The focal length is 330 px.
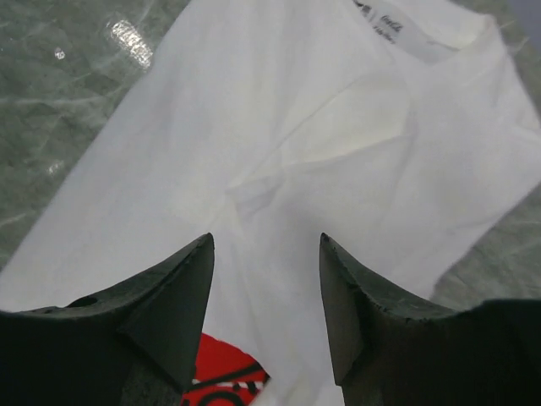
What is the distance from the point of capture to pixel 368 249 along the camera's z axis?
9.90 inches

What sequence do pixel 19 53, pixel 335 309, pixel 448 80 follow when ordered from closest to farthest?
pixel 335 309 < pixel 19 53 < pixel 448 80

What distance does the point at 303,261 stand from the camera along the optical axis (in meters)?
0.247

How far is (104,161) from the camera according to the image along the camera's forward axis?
8.85 inches

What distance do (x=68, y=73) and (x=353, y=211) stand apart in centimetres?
21.8

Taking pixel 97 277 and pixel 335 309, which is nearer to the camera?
pixel 335 309

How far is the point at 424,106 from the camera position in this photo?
10.00 inches

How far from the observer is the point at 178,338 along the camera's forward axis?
9.9 centimetres

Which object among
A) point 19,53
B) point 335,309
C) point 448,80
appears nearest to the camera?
point 335,309

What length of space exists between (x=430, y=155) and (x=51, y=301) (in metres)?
0.298

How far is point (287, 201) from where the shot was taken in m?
0.241

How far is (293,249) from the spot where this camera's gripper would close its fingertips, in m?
0.099

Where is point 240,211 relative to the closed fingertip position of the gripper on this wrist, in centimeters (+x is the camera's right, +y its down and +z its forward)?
(-2.1, -1.1, 8.9)

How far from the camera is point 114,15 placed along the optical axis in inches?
8.60

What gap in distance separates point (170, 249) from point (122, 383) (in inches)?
6.80

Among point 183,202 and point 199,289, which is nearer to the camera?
point 199,289

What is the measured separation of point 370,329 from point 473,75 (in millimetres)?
264

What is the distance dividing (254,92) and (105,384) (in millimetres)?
201

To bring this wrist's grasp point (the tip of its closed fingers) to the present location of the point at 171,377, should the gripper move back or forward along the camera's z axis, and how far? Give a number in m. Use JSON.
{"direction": "back", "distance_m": 0.057}

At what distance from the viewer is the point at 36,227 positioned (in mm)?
227

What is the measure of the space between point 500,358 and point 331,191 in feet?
0.700

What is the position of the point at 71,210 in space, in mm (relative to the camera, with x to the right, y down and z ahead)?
(-141, 6, 226)

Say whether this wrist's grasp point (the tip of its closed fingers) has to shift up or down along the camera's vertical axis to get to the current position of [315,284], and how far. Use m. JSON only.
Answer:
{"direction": "down", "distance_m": 0.044}

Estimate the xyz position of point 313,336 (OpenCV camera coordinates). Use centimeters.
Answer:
(2.7, 10.3, 25.4)

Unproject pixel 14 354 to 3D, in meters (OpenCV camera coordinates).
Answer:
(-0.034, 0.020, 0.043)

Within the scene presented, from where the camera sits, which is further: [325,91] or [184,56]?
[325,91]

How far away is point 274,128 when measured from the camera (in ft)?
0.768
